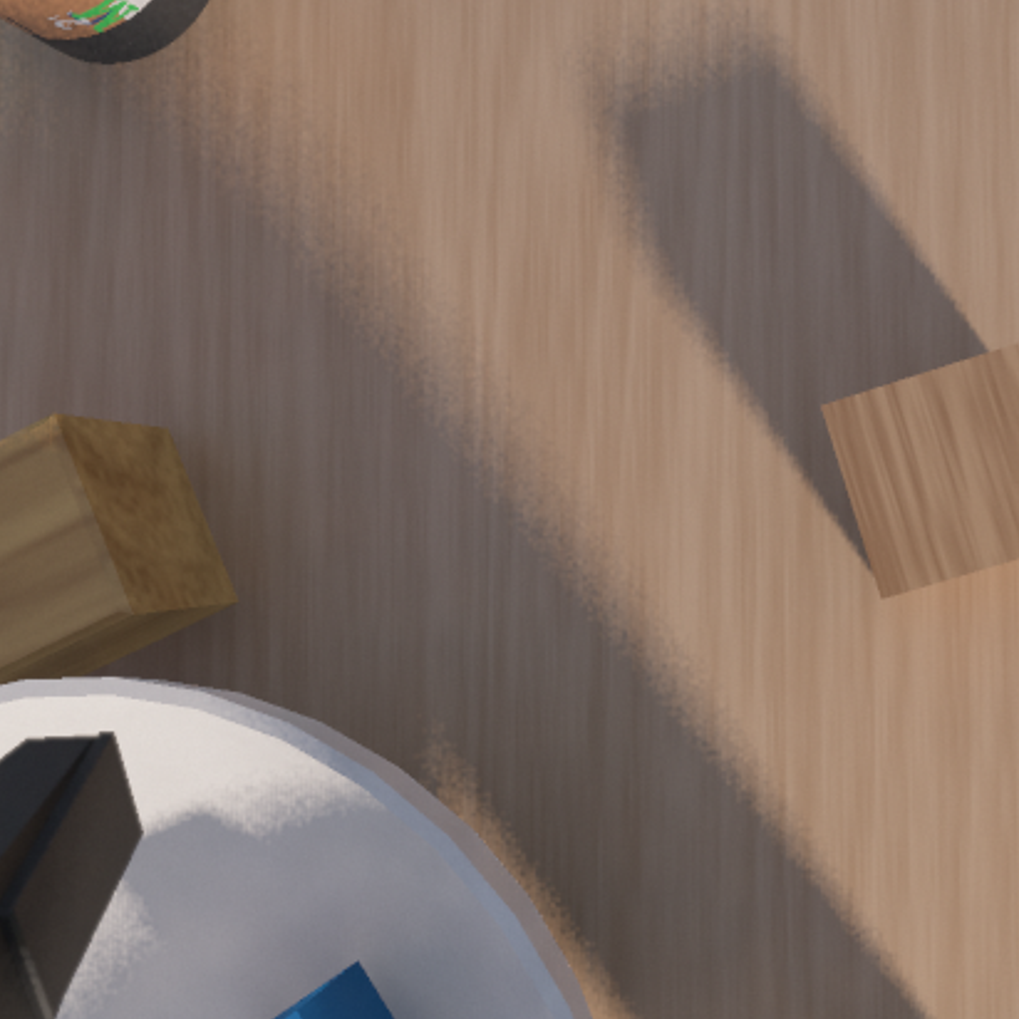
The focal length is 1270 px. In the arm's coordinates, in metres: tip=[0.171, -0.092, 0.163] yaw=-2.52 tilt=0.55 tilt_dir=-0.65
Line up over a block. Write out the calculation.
Block: pixel (950, 472)
Going straight down, the gripper lands at: (790, 630)
Offset right in the image ≈ 0.031 m
Offset up in the image ≈ 0.029 m
Image right, in the arm's axes = (cos(yaw), sin(yaw)) = (cos(-2.52), sin(-2.52)) = (-0.813, -0.582)
Image up, in the arm's axes = (-sin(yaw), cos(yaw)) = (0.582, -0.813)
Move = offset right · image right + offset up · image up = 0.031 · (-0.813, -0.582) + 0.029 · (0.582, -0.813) = (-0.008, -0.042) m
Target = tip + move = (0.171, -0.092) + (-0.008, -0.042) = (0.163, -0.134) m
Length of the move = √((-0.008)² + (-0.042)²) = 0.043 m
Lined up before the move (within 0.02 m)? 0.043 ≥ 0.02, so no
